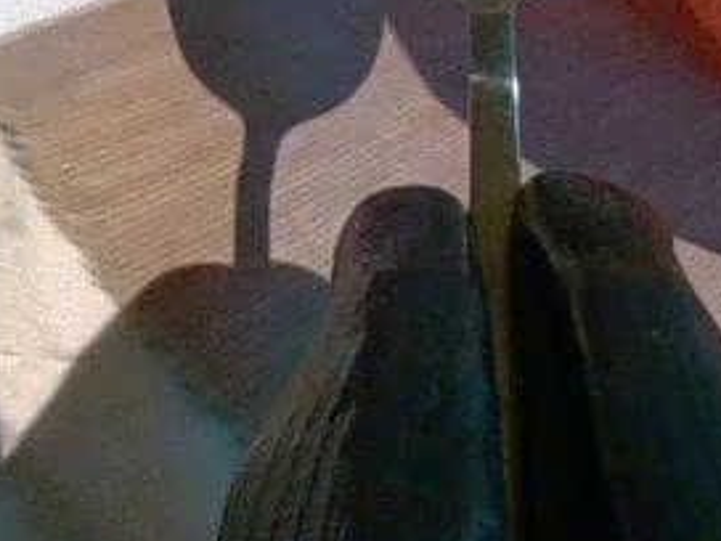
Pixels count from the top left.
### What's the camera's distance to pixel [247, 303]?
139 mm

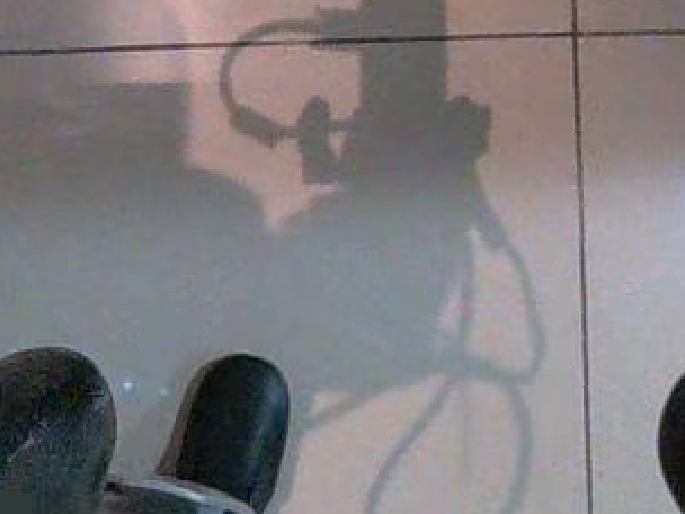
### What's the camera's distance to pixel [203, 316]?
631 mm

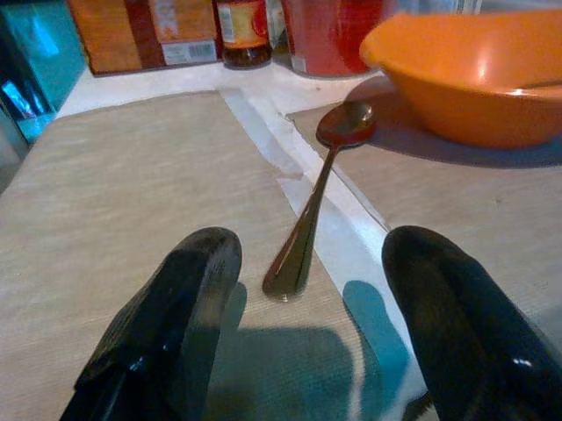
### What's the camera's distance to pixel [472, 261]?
75 mm

